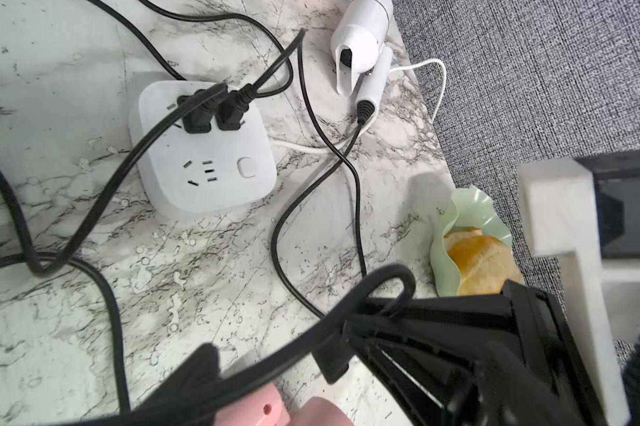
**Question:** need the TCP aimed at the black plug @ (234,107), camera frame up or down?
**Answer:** Up

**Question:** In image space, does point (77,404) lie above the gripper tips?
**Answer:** No

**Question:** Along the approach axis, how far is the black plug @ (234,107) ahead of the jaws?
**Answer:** Approximately 17.3cm

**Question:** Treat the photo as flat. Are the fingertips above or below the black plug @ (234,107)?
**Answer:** Below

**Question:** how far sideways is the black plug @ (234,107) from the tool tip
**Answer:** 8.2cm to the left

